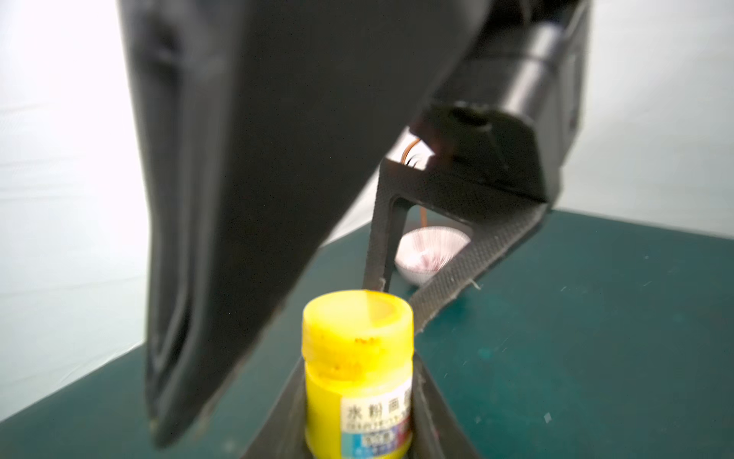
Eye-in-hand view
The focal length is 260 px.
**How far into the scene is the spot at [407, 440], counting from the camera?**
The depth is 72 mm.

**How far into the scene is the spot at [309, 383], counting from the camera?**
The depth is 74 mm.

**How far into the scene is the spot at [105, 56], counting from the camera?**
The depth is 331 mm.

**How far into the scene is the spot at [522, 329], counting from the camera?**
The depth is 294 mm.

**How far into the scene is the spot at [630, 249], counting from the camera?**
The depth is 370 mm.

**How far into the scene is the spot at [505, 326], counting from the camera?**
The depth is 303 mm.

